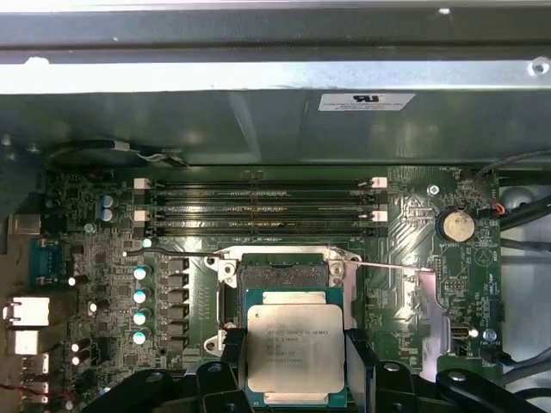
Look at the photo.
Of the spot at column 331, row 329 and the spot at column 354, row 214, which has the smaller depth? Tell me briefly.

Should be the spot at column 331, row 329.

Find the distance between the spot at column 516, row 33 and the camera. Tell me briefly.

Looks like 76 millimetres.

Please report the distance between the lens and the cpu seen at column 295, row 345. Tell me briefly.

Around 151 millimetres.

